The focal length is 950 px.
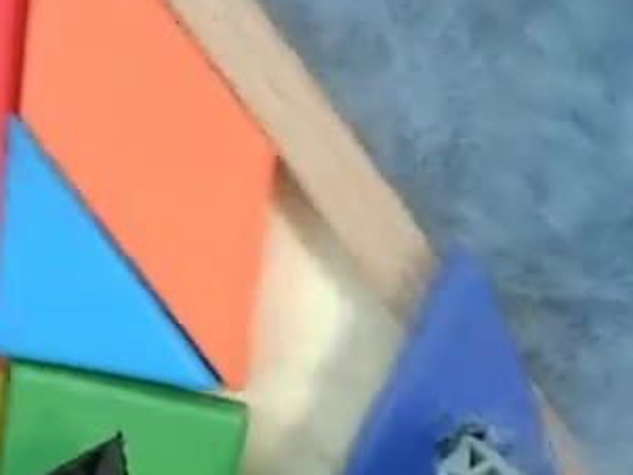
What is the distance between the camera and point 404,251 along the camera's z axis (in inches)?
4.85

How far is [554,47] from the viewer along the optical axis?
12.5cm

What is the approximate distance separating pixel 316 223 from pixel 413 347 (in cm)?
2.0

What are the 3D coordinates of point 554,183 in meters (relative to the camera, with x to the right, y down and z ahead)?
(0.030, -0.007, 0.128)

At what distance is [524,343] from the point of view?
0.430 ft

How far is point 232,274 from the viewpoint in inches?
4.74

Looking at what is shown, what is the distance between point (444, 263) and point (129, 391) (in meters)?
0.044

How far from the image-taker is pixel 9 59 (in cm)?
11.7

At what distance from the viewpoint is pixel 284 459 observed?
0.132m

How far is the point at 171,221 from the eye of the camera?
119 mm

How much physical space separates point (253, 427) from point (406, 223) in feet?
0.117

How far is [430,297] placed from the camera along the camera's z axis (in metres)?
0.123

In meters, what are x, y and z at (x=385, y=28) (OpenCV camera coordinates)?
(0.008, -0.026, 0.125)

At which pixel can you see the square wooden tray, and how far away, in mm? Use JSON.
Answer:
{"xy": [221, 28], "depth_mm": 118}
